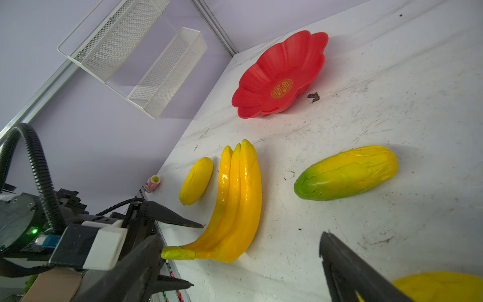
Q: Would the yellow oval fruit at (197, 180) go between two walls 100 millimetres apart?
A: yes
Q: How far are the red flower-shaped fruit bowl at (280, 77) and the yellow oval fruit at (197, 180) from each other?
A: 341 millimetres
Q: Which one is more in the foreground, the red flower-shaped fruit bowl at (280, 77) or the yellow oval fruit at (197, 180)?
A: the yellow oval fruit
